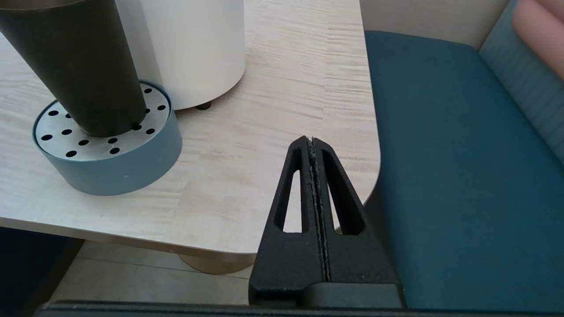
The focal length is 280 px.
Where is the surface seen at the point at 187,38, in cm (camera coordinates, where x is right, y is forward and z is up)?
(-9.3, 28.3, 12.2)

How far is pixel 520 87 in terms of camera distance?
0.940 meters

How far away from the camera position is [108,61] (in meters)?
0.214

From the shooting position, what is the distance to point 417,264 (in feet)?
1.746

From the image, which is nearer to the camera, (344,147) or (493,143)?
(344,147)

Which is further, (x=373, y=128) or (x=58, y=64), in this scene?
(x=373, y=128)

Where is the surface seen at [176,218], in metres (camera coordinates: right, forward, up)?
(-0.094, 0.255, -0.052)

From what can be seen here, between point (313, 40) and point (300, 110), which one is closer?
point (300, 110)

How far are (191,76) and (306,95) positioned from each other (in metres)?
0.159

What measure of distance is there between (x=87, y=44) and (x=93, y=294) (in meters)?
1.022

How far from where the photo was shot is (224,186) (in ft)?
0.930

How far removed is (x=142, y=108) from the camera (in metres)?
0.273

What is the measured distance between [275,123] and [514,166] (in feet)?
2.306

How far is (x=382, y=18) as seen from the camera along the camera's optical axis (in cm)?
122.1

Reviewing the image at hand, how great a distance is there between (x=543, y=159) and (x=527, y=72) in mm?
359

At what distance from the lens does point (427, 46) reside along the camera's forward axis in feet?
3.685

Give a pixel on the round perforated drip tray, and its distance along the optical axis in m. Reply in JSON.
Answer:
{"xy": [109, 149], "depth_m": 0.248}

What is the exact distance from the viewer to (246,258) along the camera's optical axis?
239 millimetres

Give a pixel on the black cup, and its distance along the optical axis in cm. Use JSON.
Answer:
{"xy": [83, 66], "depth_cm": 20.4}
